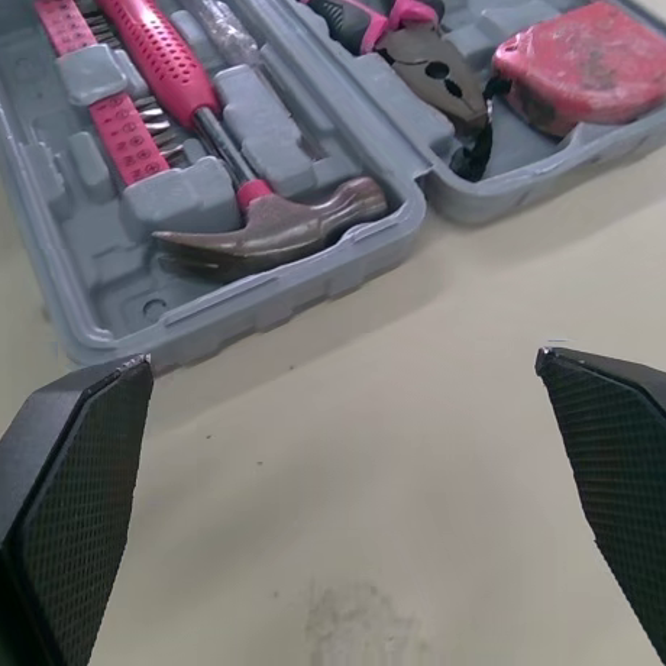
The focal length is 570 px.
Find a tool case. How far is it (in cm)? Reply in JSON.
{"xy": [329, 119], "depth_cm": 20.9}
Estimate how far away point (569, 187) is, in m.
0.210
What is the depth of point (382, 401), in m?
0.166
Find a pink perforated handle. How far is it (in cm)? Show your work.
Position in the image: (165, 61)
Endpoints: (133, 61), (177, 33)
Apparent span = √((177 - 133)² + (61 - 33)²) = 52 px
True span ≈ 2.2 cm
Depth = focal length × true span / apparent span = 570 × 2.2 / 52 = 24.1 cm
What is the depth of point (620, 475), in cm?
7.8
